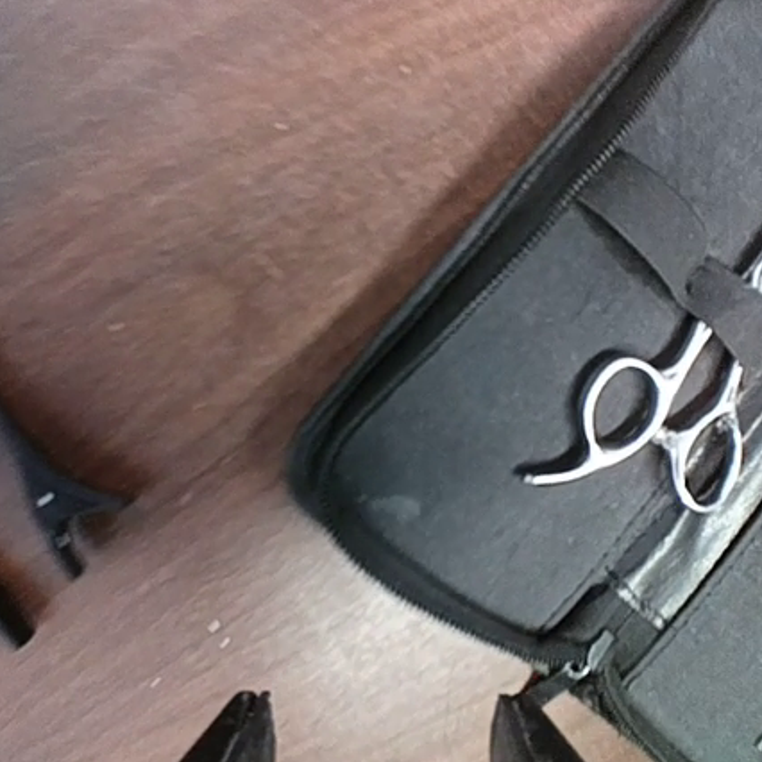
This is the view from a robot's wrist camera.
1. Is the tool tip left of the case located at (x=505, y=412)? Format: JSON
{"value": true}
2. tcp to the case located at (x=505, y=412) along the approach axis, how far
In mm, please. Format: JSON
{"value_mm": 67}
